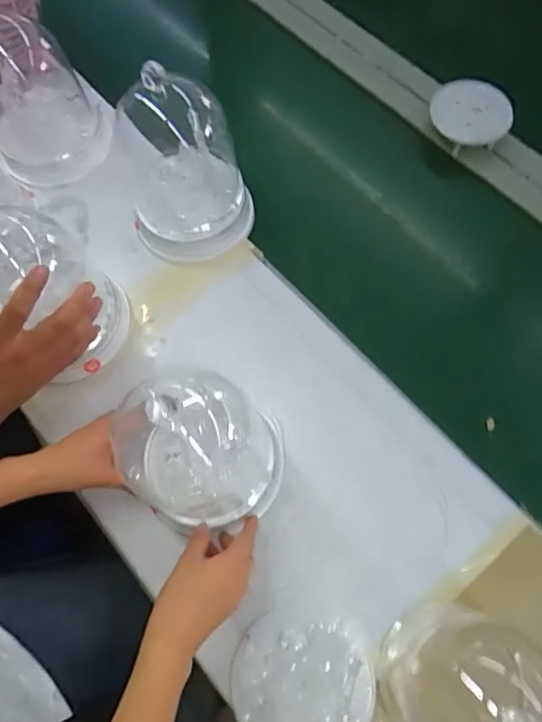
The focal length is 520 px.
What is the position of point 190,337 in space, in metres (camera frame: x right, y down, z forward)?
(-0.097, -0.028, 0.625)

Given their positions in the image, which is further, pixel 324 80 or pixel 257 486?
pixel 324 80

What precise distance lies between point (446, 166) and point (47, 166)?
0.544 meters

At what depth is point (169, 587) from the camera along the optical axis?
0.416 m

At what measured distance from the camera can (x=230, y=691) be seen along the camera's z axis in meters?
0.488

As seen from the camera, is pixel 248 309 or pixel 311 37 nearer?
pixel 248 309

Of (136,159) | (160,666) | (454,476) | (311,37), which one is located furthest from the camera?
(311,37)

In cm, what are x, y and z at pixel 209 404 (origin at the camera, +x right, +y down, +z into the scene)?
(-5.3, 3.7, 44.4)

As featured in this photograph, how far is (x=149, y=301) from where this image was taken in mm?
659

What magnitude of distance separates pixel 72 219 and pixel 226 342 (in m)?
0.295

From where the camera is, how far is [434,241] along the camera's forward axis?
31.94 inches

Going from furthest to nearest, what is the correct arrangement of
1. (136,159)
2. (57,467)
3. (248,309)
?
(136,159), (248,309), (57,467)

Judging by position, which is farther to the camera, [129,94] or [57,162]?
[57,162]

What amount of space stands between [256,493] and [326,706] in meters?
0.199

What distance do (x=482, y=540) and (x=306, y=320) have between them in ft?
0.972

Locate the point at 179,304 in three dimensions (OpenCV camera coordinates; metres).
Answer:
(-0.112, -0.070, 0.640)

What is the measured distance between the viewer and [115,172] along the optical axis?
709 millimetres

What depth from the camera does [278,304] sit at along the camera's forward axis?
0.605 m

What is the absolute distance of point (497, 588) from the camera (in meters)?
0.514

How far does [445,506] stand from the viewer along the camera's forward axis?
21.29 inches

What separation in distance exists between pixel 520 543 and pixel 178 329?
1.442 ft

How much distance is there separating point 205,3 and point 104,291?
564 millimetres

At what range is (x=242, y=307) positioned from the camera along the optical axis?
0.611m
